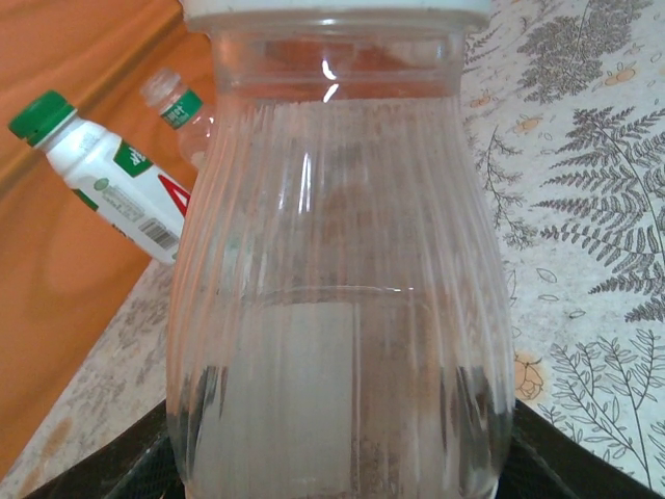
farther from camera: the green cap at (43, 113) or the point at (520, 381)? the green cap at (43, 113)
Say the depth of the point at (594, 60). No need to be exact. 28 centimeters
Which is nearest the camera out of the point at (149, 166) and the point at (162, 85)? the point at (149, 166)
How far is the point at (140, 287) from where the picture was taken? No need to be exact. 51 centimeters
What is the distance between the camera and the point at (510, 102)? No need to be exact. 31 centimeters
Work out how far the point at (604, 346) is from the camera's viewpoint. No need to be exact. 17 centimeters
Any idea how far the point at (604, 346) is from the green cap at (43, 113)? No need to be exact. 35 centimeters
